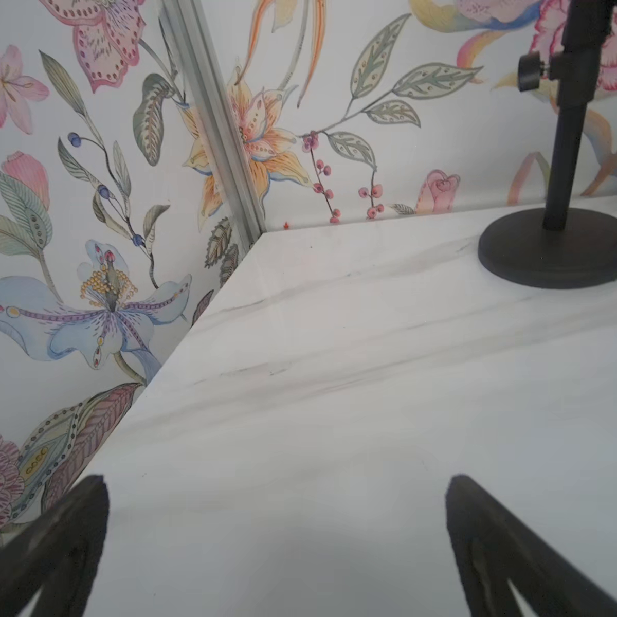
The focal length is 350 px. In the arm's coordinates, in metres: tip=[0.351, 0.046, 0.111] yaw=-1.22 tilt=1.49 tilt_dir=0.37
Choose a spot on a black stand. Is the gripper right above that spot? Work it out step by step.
Black stand: at (557, 247)
Spot straight below the gripper: below the picture
Error right in the picture ≈ 0.217 m
Error up in the picture ≈ 0.210 m
Picture right, in the arm's axes = (cos(yaw), sin(yaw)) = (cos(-1.22), sin(-1.22)) = (0.344, -0.939)
Picture up, in the arm's axes = (-sin(yaw), cos(yaw)) = (0.939, 0.344)
Move = error right · picture right + error up · picture up = 0.217 · (0.344, -0.939) + 0.210 · (0.939, 0.344) = (0.272, -0.132) m
Goal = tip + move = (0.351, 0.046) + (0.272, -0.132) = (0.623, -0.086) m
Distance to move = √(0.272² + (-0.132)²) = 0.302 m
Lined up (within 0.02 m)? 0.302 ≥ 0.02, so no
